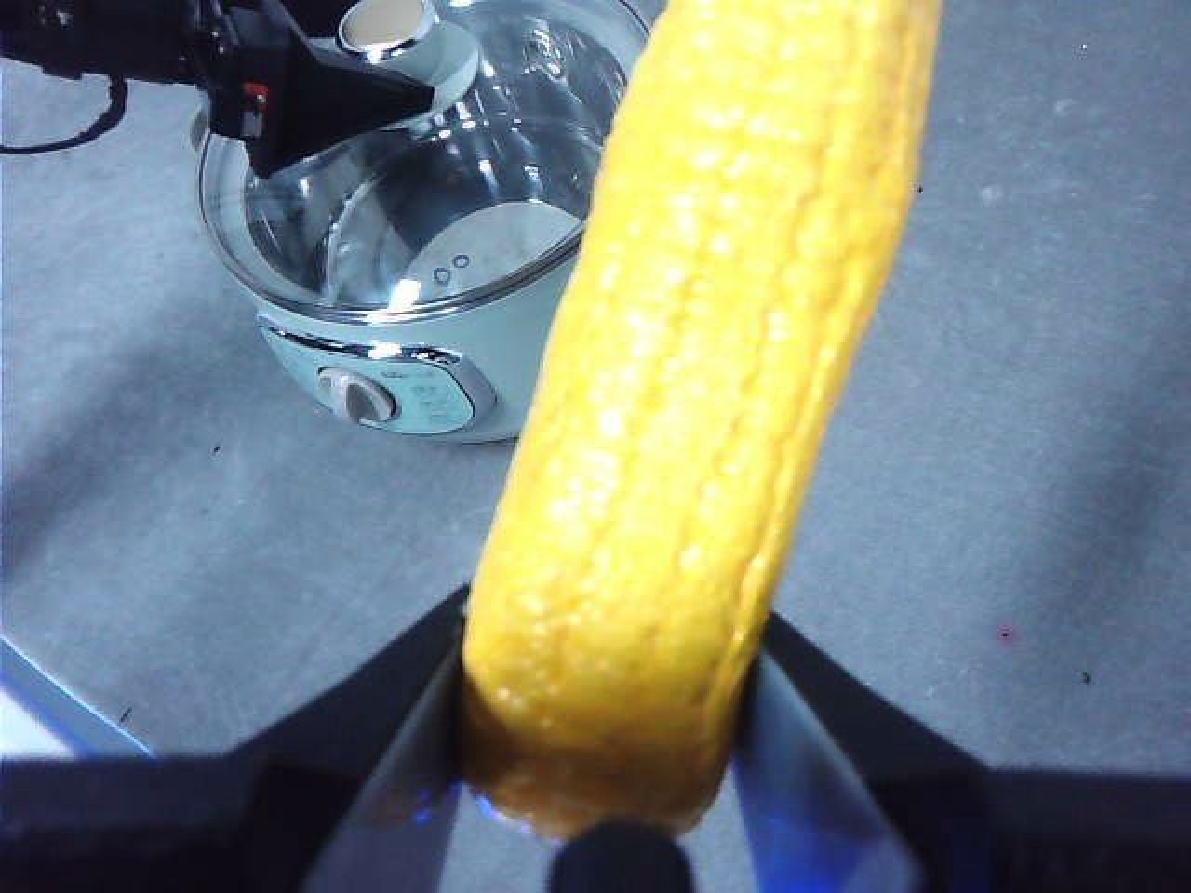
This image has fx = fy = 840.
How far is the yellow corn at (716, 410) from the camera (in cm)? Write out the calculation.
Physical span ≈ 3.5 cm
Edges: (544, 358), (822, 442)
Apparent span = √((822 − 544)² + (442 − 358)²) = 290 px
Depth = focal length × physical span ÷ apparent span = 840 × 3.5 ÷ 290 = 10.1 cm
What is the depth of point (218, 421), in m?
0.524
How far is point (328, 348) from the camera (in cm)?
39.3
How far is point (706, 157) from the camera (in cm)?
9.5
